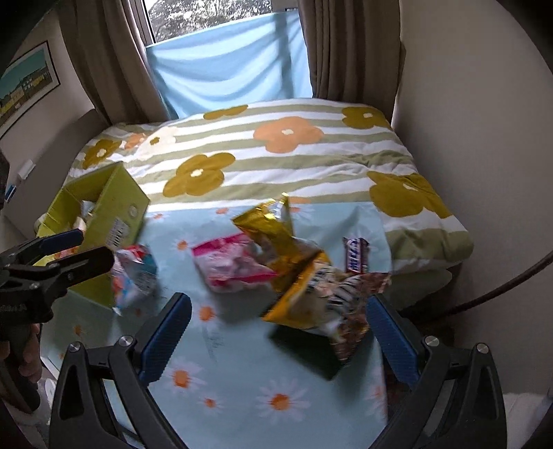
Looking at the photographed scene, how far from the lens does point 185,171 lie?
75.1cm

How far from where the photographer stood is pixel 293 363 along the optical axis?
0.213m

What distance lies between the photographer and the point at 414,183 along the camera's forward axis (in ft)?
1.731

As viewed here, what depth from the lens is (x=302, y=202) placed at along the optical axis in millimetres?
523

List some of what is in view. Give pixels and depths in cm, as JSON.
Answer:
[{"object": "blue sheet", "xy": [228, 69], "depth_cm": 102.5}, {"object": "brown patterned packet", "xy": [349, 318], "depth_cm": 17.3}, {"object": "daisy-print cloth", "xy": [242, 363], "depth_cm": 21.9}, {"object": "red-and-blue packet", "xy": [134, 276], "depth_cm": 23.9}, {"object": "pink packet", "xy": [232, 266], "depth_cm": 25.1}, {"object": "gold foil packet", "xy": [273, 228], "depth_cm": 25.7}]

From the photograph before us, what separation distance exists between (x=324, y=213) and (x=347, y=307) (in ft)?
0.602

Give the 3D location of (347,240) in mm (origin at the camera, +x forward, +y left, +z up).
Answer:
(290, -100, -7)

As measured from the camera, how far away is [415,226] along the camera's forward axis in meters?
0.415

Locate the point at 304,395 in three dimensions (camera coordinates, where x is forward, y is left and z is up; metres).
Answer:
(0.189, -0.032, -0.181)

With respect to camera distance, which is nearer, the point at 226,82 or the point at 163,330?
the point at 163,330

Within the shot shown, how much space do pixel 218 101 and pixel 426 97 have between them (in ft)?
4.079

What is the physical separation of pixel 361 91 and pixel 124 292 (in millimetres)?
1362

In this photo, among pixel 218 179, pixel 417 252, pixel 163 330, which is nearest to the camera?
pixel 163 330

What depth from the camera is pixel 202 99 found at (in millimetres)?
1183

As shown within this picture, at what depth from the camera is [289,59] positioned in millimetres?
975

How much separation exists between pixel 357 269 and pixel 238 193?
47.6 cm

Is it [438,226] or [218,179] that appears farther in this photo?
[218,179]

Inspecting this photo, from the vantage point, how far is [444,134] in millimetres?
529
